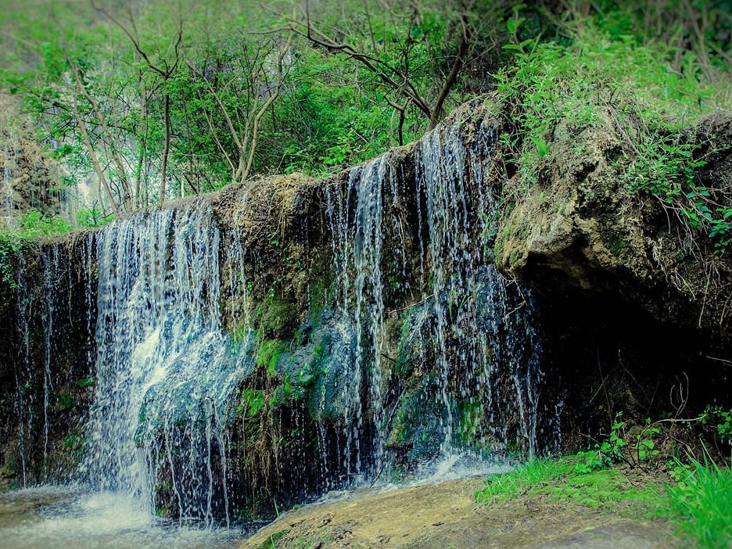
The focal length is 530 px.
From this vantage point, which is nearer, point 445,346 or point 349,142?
point 445,346

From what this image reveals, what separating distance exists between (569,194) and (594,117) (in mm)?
742

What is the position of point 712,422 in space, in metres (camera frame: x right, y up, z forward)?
(2.89, -1.24, 4.48)

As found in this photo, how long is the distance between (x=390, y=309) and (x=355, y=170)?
178 centimetres

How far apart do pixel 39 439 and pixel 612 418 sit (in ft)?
27.6

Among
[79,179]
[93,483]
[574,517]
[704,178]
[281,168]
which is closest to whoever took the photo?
[574,517]

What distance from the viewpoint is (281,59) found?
10201 millimetres

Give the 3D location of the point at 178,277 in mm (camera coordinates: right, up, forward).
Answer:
(-2778, -41, 7743)

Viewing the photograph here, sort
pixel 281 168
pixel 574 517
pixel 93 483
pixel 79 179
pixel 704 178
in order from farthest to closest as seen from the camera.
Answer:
pixel 79 179, pixel 281 168, pixel 93 483, pixel 704 178, pixel 574 517

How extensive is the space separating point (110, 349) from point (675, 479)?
26.2 feet

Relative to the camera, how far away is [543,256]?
4.35 meters

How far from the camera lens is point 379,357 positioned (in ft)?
20.8

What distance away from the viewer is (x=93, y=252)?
865 cm

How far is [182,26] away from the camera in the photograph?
9282 millimetres

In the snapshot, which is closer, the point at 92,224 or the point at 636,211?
the point at 636,211

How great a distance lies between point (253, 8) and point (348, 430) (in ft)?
22.6

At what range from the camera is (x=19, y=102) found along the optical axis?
12634mm

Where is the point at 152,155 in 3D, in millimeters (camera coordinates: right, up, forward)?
(-5129, 2856, 12505)

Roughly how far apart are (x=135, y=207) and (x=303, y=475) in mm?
7863

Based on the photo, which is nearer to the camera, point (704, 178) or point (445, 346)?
point (704, 178)

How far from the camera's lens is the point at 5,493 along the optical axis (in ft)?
24.8

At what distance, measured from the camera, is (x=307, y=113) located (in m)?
11.4

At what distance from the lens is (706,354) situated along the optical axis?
4509 mm
